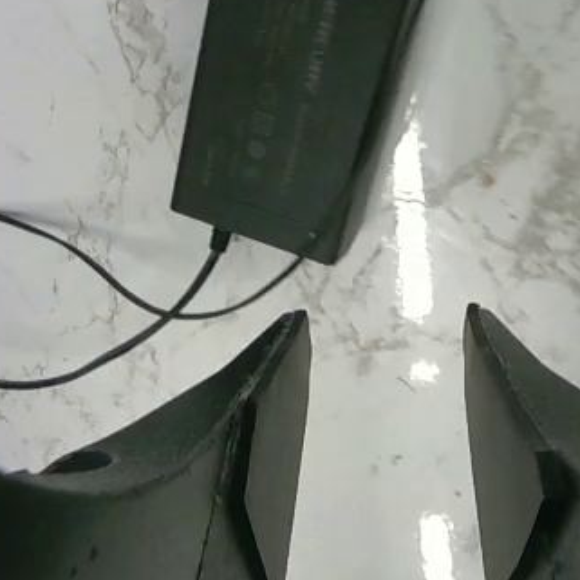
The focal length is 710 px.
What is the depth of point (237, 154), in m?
0.22
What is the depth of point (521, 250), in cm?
24.8
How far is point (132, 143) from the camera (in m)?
0.26
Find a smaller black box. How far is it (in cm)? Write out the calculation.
Pixel: (300, 64)
Edges: (200, 45), (391, 92)
Span in pixels = sqrt((391 - 200)^2 + (92 - 45)^2) = 197 px
Physical span ≈ 5.8 cm
Distance = focal length * physical span / span in pixels = 710 * 5.8 / 197 = 20.9 cm
